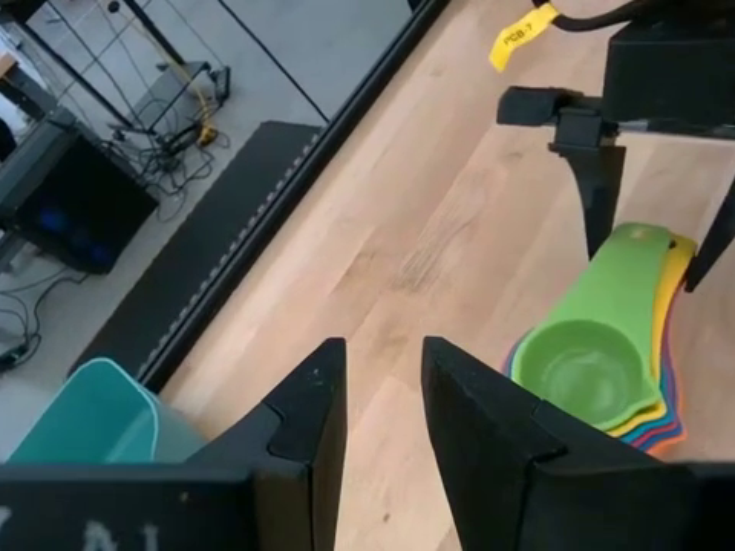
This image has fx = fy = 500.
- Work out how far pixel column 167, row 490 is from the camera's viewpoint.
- 3.4 cm, roughly.
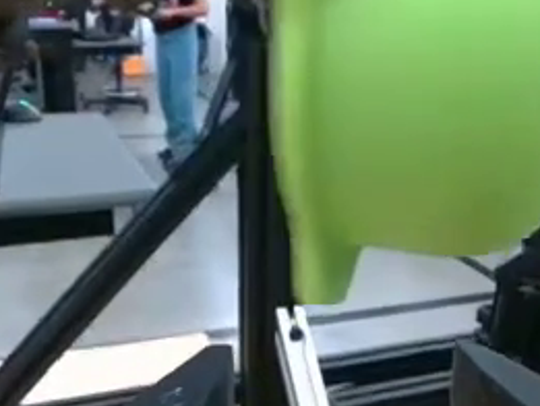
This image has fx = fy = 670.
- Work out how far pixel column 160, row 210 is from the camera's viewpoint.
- 40.8 cm, roughly.
